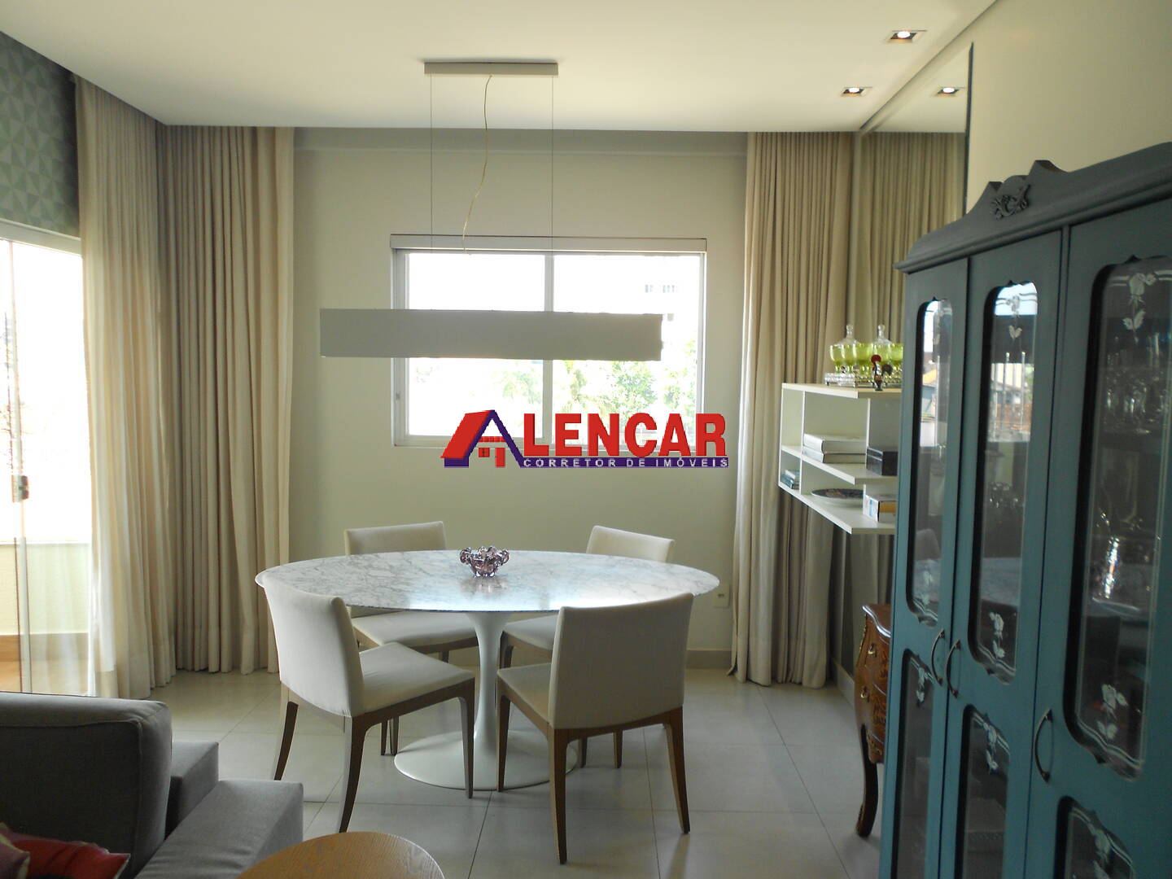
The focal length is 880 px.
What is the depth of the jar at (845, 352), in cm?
417.3
